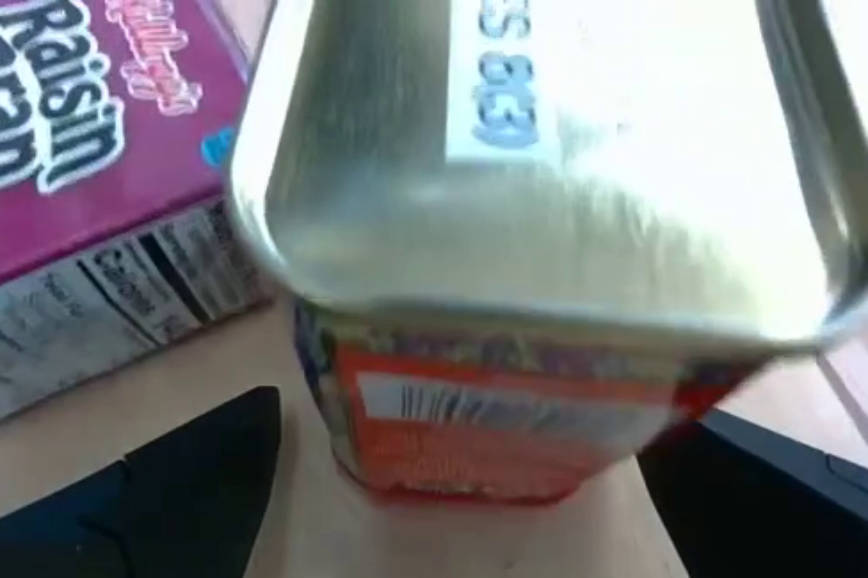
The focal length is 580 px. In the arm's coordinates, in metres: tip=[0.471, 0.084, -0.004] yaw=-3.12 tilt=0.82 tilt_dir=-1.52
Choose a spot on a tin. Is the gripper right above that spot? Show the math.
Tin: at (562, 232)
Where the gripper would land: (470, 414)
Offset right in the picture: about 0.003 m
Offset up in the picture: about -0.005 m (measured parallel to the ground, though from here the point appears above the landing spot)
Picture right, in the arm's axes = (cos(yaw), sin(yaw)) = (cos(-3.12), sin(-3.12)) = (-1.000, -0.022)
Picture up, in the arm's axes = (-sin(yaw), cos(yaw)) = (0.022, -1.000)
Move = offset right * picture right + offset up * picture up = 0.003 * (-1.000, -0.022) + (-0.005) * (0.022, -1.000) = (-0.003, 0.005) m
Target = tip + move = (0.471, 0.084) + (-0.003, 0.005) = (0.468, 0.089) m
Distance to move = sqrt((-0.003)^2 + 0.005^2) = 0.006 m
Lined up (within 0.02 m)? 0.006 < 0.02, so yes
